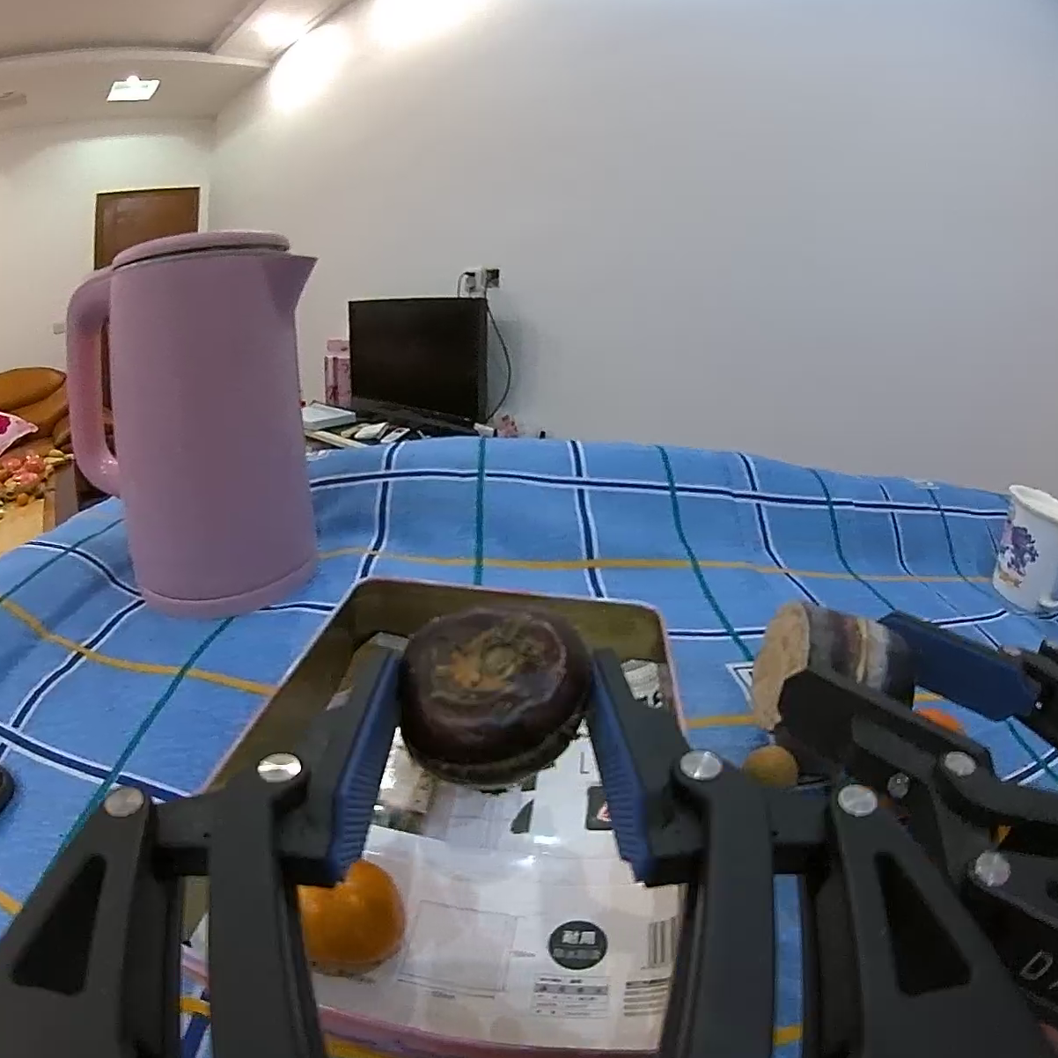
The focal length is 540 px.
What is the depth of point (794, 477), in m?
0.436
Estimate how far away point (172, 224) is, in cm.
319.0
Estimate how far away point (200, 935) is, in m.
0.120
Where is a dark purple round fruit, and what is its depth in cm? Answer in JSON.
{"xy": [495, 695], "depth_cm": 10.2}
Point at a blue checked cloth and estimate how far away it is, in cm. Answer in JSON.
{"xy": [771, 525], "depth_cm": 41.2}
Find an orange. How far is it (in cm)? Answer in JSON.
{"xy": [353, 918], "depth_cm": 11.7}
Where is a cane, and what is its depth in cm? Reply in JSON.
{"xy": [824, 654], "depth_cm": 11.0}
